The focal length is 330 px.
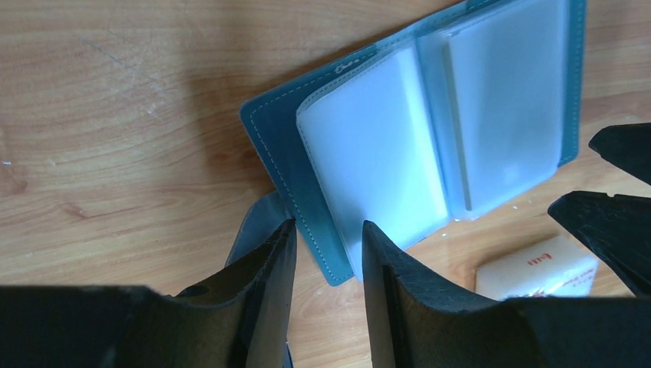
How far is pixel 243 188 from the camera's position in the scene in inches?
5.70

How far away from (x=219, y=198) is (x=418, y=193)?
90 mm

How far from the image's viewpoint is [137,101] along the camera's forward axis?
4.64 inches

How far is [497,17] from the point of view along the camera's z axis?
0.128 metres

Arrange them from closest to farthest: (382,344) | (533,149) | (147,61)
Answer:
(382,344) < (147,61) < (533,149)

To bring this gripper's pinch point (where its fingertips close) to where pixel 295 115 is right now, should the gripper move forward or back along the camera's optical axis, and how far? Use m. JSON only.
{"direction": "back", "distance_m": 0.023}

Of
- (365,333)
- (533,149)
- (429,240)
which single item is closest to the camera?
(533,149)

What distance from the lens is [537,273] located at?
20.0 centimetres

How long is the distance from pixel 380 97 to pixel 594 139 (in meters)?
0.105

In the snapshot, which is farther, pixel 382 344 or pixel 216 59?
pixel 216 59

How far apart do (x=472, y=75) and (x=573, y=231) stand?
73mm

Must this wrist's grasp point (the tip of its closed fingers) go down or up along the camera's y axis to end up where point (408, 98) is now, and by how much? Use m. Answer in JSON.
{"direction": "up", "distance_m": 0.054}

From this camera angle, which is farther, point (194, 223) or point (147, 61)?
point (194, 223)

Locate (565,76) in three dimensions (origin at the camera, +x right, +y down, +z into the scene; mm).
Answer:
(111, -53, 156)

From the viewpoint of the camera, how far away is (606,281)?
0.275m

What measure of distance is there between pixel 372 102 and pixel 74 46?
10.2 cm

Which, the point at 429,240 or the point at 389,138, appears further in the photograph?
the point at 429,240

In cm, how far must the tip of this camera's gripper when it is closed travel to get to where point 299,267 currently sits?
3.8

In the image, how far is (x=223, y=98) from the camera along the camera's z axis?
126 mm

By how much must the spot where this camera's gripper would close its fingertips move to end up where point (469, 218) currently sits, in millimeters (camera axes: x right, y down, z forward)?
(73, -1, 23)

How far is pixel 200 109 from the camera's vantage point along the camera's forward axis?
4.93 inches

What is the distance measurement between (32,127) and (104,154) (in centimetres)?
2.2

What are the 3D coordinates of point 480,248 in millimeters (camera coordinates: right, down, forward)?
(94, 38, 208)

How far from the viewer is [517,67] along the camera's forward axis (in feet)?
0.465

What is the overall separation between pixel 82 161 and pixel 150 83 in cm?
3.9

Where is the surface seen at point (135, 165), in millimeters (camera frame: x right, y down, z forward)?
(-76, -9, 128)

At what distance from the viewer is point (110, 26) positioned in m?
0.106
